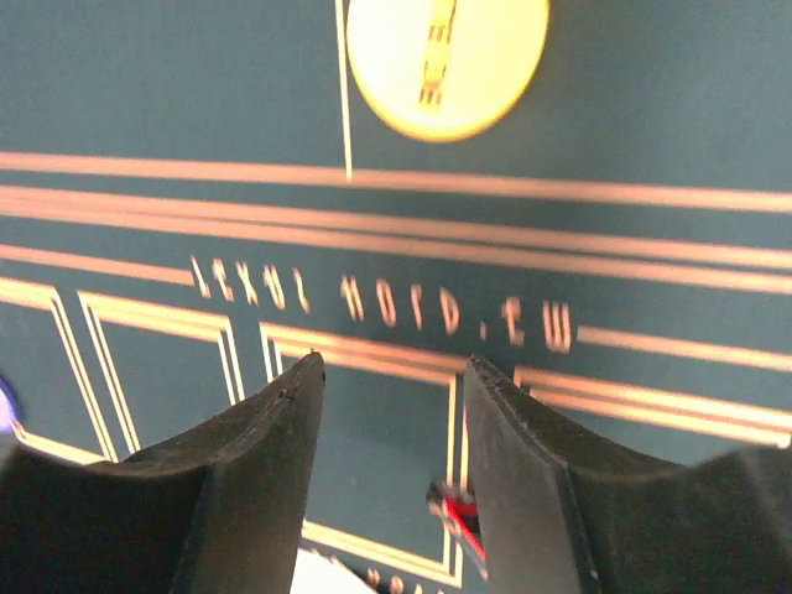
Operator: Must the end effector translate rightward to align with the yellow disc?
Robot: Yes
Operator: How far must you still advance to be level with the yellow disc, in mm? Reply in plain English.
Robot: For the fingertips to be even with the yellow disc, the arm must advance 36 millimetres.
